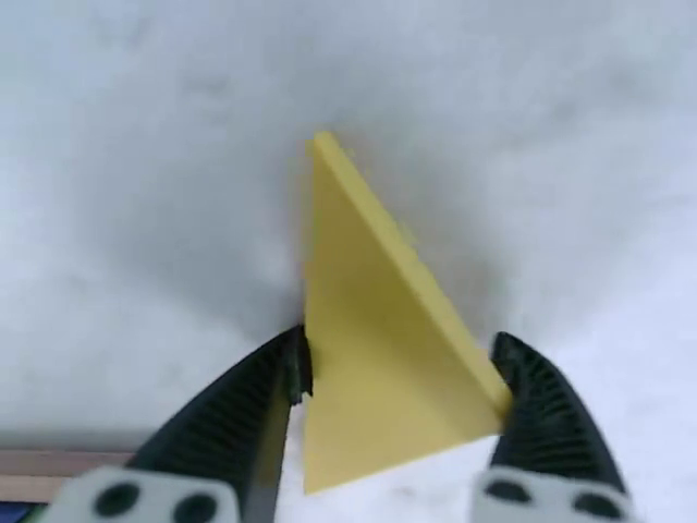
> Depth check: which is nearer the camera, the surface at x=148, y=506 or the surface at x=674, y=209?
The surface at x=148, y=506, it seems.
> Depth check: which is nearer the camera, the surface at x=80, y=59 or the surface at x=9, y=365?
The surface at x=80, y=59, it seems.
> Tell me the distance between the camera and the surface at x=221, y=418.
The surface at x=221, y=418 sits about 3.5 inches away.
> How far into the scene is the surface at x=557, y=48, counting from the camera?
Somewhere near 3.2 inches.
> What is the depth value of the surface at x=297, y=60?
The camera is 3.3 inches from the surface at x=297, y=60.
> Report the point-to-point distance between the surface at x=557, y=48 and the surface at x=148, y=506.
I get 3.7 inches.
